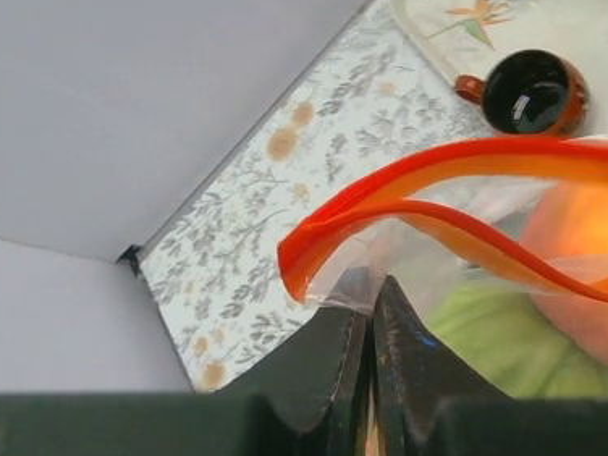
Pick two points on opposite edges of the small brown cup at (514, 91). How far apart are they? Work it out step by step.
Actual size: about 10.7 cm
Edges: (454, 88), (585, 95)
Size in pixels = sqrt((585 - 454)^2 + (95 - 88)^2) = 131 px
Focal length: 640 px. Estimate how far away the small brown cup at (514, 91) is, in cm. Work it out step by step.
Depth = focal length * actual size / size in pixels = 640 * 10.7 / 131 = 52.3 cm
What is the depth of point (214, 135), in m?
0.735
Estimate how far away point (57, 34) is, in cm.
56.5
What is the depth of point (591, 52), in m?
0.532
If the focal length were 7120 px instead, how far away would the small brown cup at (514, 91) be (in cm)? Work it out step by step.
Depth = focal length * actual size / size in pixels = 7120 * 10.7 / 131 = 581.6 cm
